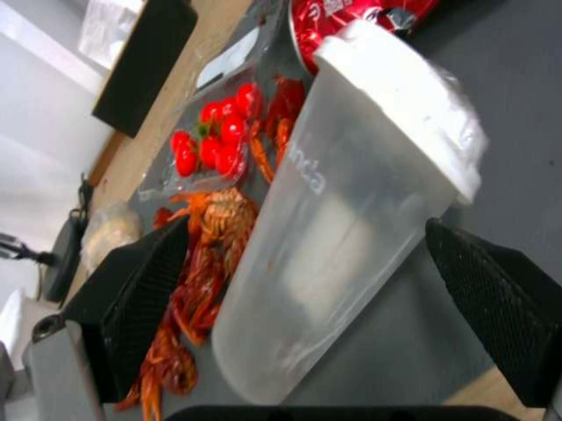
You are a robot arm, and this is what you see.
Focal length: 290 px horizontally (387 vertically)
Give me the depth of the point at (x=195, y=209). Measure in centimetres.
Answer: 28.2 cm
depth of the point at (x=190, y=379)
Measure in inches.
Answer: 9.9 in
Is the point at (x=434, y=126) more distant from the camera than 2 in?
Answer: yes
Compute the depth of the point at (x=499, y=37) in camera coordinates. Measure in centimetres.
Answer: 16.6 cm
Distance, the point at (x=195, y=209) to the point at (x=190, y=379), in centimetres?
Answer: 11.8 cm
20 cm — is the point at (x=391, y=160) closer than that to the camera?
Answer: yes
